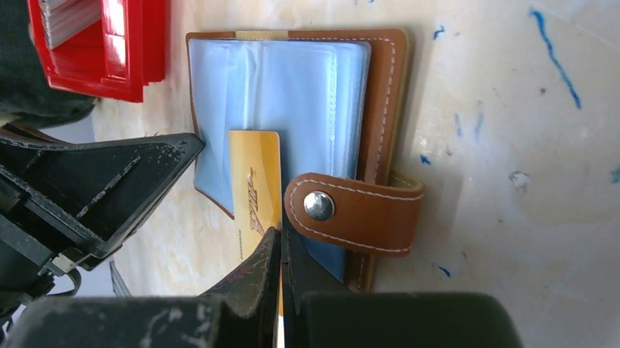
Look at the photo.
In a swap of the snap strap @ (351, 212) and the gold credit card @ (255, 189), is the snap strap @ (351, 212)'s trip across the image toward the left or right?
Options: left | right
left
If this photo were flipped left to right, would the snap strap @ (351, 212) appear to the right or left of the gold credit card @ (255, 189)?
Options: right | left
left
